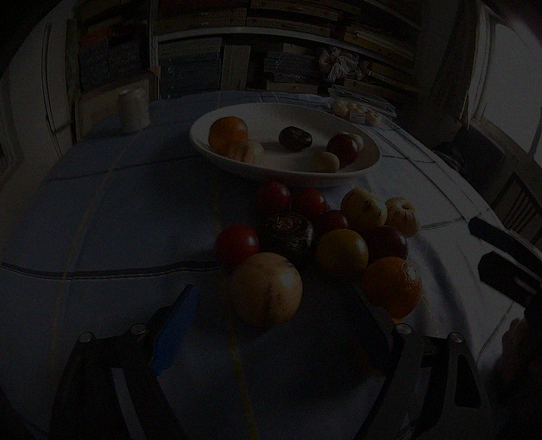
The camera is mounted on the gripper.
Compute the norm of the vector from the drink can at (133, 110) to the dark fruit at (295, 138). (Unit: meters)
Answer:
0.309
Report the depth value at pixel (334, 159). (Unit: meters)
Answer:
0.210
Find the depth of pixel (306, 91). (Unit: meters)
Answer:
1.154
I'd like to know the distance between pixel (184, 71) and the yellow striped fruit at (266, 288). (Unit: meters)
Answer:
1.402
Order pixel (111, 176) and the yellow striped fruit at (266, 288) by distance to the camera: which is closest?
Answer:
yellow striped fruit at (266, 288)
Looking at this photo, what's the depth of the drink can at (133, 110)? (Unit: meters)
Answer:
0.276
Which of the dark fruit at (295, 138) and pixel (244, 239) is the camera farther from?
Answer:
dark fruit at (295, 138)
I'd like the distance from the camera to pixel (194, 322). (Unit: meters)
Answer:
0.118
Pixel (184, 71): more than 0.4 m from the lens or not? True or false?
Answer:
true
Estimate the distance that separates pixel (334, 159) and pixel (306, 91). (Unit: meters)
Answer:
1.282
